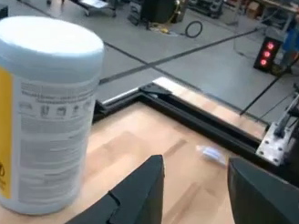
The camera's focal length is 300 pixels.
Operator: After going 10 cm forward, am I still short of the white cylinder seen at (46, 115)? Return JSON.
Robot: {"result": true}
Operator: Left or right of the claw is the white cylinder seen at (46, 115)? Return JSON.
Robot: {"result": "left"}
